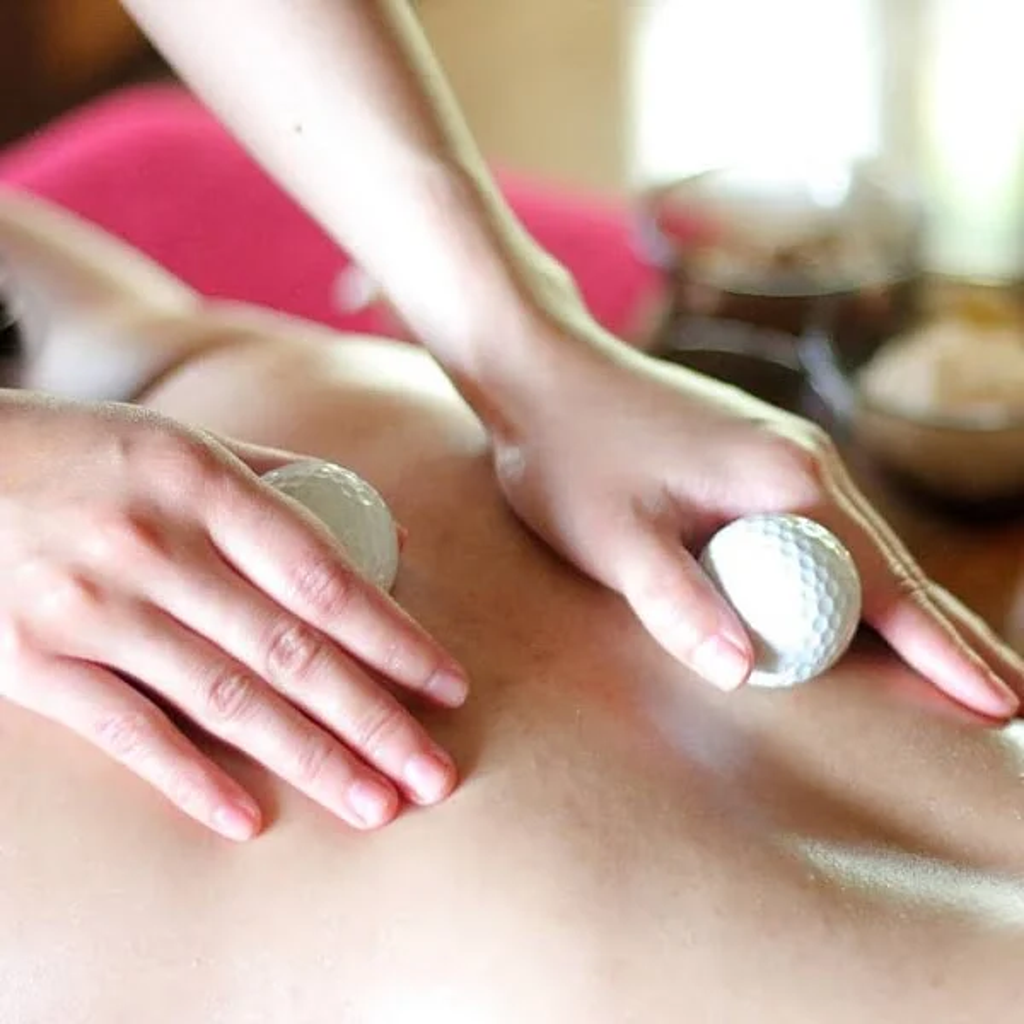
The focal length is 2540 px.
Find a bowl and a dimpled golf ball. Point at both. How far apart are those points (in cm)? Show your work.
Bowl: pixel (789, 250), depth ≈ 109.1 cm
Dimpled golf ball: pixel (787, 593), depth ≈ 64.1 cm
Offset in the image plane ≈ 14.2 cm
Depth offset = 109.1 - 64.1 = 45.0 cm
Total distance = √(offset in the image plane² + depth offset²) = √(14.2² + 45.0²) = 47.2 cm
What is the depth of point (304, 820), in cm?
61.6
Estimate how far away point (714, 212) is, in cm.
112.4
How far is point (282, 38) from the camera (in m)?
0.751
